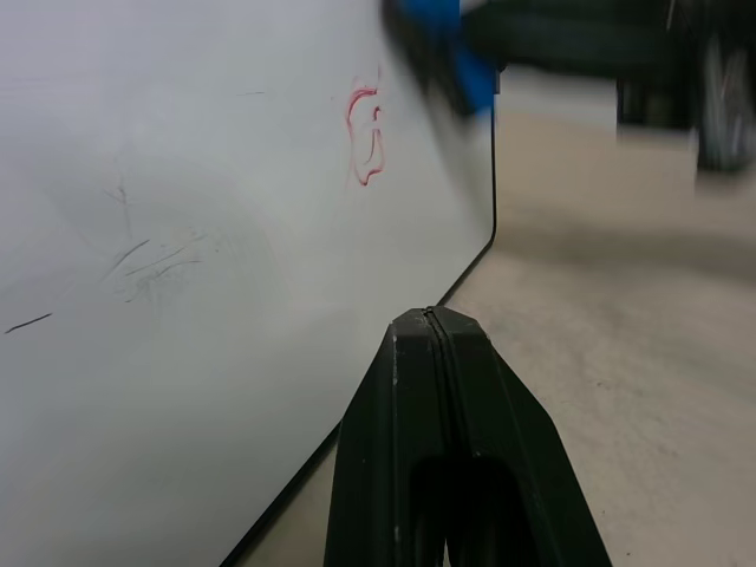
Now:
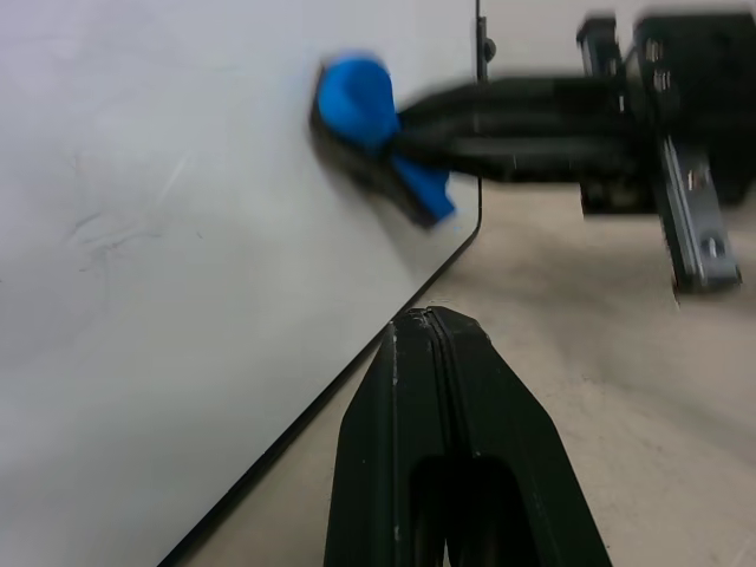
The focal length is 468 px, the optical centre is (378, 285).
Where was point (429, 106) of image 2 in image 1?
moved
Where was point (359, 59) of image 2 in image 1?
moved
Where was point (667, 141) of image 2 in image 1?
moved
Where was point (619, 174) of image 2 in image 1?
moved
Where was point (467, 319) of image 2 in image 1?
on the gripper
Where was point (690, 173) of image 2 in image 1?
moved
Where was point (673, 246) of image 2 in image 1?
moved
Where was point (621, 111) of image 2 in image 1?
moved
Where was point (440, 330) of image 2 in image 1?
on the gripper
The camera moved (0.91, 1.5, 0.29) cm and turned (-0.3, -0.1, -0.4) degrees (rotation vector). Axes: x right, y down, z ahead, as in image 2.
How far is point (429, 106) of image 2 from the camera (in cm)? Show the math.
Match in image 1: it moved, so can't triangulate
Depth ≈ 14.9 cm
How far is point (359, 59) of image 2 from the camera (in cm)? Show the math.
Match in image 1: it moved, so can't triangulate
Depth ≈ 13.6 cm
